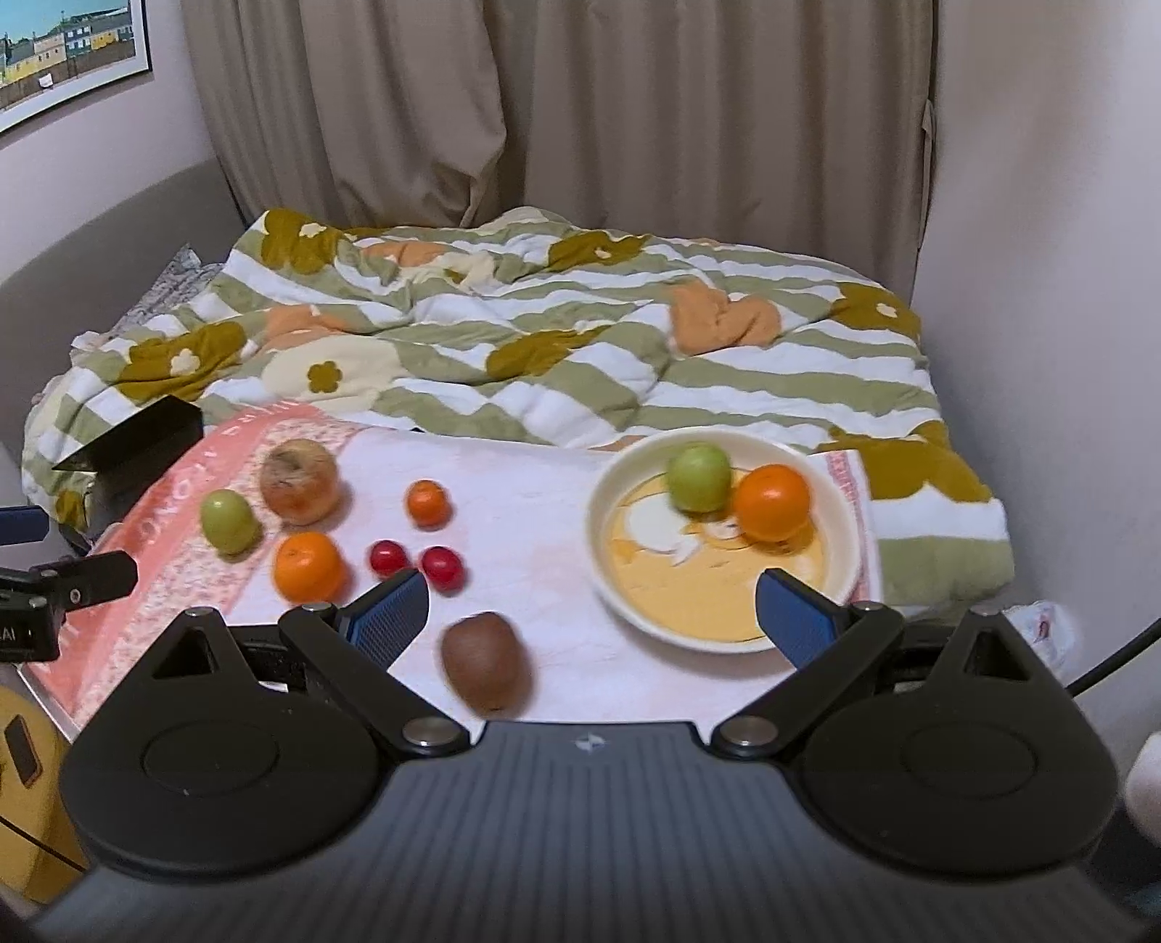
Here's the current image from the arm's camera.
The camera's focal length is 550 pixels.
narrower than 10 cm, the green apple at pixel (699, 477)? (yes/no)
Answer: yes
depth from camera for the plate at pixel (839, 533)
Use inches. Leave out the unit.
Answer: 14.3
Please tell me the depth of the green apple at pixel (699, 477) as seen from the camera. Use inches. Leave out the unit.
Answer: 15.2
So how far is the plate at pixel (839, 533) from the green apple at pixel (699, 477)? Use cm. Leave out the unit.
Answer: 11.4
